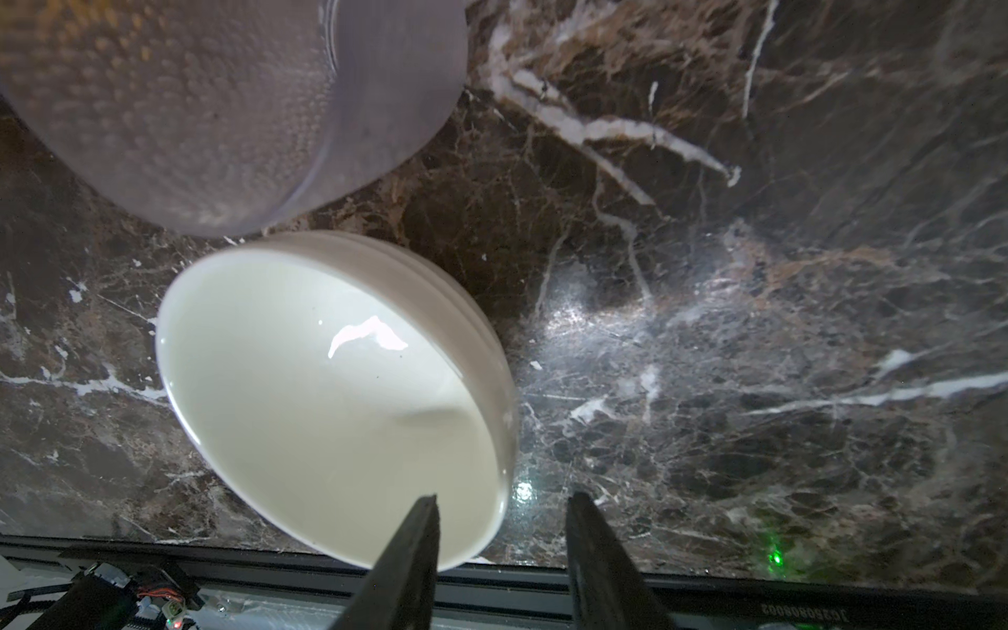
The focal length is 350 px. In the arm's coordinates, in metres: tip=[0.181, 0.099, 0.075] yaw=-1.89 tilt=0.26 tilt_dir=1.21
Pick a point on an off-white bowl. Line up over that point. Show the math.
Off-white bowl: at (327, 392)
Where the gripper would land: (503, 502)
Error right in the picture ~ -0.089 m
Error up in the picture ~ -0.011 m (measured parallel to the ground, though from here the point appears above the landing spot)
Picture right, in the arm's axes = (cos(yaw), sin(yaw)) = (cos(-1.89), sin(-1.89)) = (-0.314, -0.949)
Picture up, in the arm's axes = (-sin(yaw), cos(yaw)) = (0.949, -0.314)
Move = error right * picture right + error up * picture up = -0.089 * (-0.314, -0.949) + (-0.011) * (0.949, -0.314) = (0.018, 0.088) m
Goal = tip + move = (0.181, 0.099) + (0.018, 0.088) = (0.199, 0.187) m
Distance to move = sqrt(0.018**2 + 0.088**2) = 0.090 m
Already lined up (within 0.02 m)? 0.090 >= 0.02, so no
